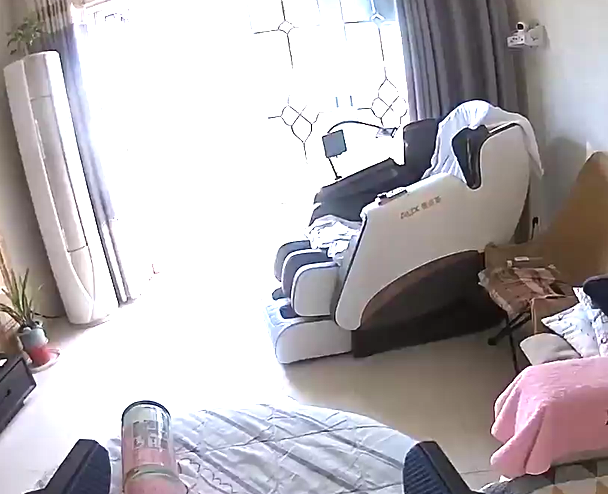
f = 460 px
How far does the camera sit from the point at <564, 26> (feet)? 5.9 feet
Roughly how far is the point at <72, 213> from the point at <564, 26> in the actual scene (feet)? 9.4 feet
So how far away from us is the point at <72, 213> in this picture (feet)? 8.2 feet
